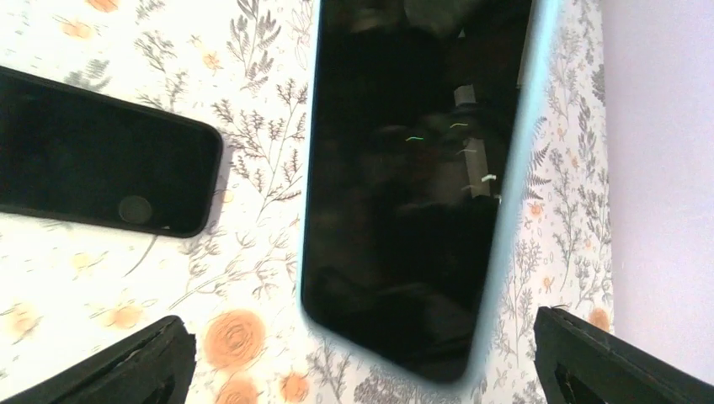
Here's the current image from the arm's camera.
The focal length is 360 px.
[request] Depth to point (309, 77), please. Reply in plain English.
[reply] About 284 millimeters from the camera.
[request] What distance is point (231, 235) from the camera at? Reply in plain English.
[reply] About 246 millimeters.
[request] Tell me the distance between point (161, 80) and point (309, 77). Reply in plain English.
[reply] Close to 104 millimeters.
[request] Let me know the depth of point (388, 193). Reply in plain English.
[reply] About 115 millimeters from the camera.
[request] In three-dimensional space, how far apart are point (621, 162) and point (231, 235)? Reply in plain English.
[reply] That's roughly 480 millimeters.
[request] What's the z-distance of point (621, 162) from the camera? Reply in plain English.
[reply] The camera is 458 millimeters from point (621, 162).
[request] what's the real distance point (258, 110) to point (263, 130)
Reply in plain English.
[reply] The distance is about 15 millimeters.
